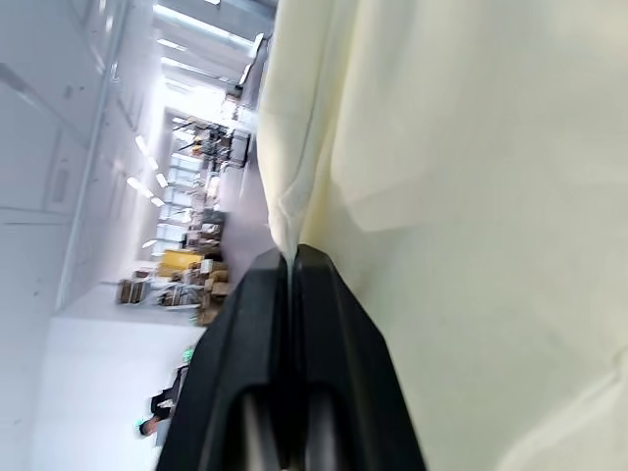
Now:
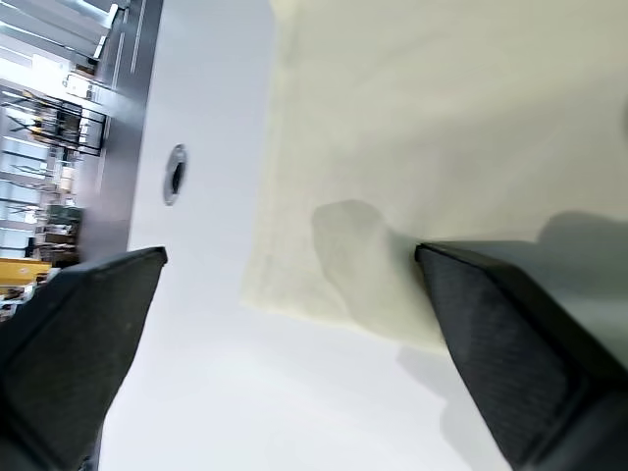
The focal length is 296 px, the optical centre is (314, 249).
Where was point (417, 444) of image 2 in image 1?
out of view
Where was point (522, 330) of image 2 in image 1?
on the gripper
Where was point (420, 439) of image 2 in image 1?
out of view
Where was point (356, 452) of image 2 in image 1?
out of view
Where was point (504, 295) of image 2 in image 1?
on the gripper
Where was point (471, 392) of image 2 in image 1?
on the gripper
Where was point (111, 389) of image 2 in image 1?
on the gripper
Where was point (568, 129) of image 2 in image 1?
out of view
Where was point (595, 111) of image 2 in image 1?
out of view
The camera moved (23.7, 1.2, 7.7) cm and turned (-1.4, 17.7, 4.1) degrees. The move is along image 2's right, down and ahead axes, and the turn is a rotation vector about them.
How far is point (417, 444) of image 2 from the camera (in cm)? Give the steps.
In image 1: out of view, so can't triangulate
Depth by eye ≈ 10.6 cm
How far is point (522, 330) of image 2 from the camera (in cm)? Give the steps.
In image 1: it moves with the camera, so can't triangulate
Depth by eye ≈ 5.3 cm
